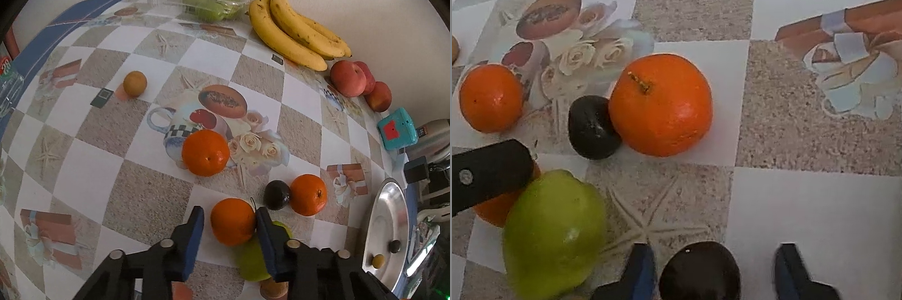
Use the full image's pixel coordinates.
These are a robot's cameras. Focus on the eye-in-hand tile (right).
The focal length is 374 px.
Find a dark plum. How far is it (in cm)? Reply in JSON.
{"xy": [701, 282], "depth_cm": 11.4}
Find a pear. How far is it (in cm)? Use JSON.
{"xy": [554, 234], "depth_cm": 11.9}
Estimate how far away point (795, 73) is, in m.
0.15
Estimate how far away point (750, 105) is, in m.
0.15
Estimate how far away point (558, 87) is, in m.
0.18
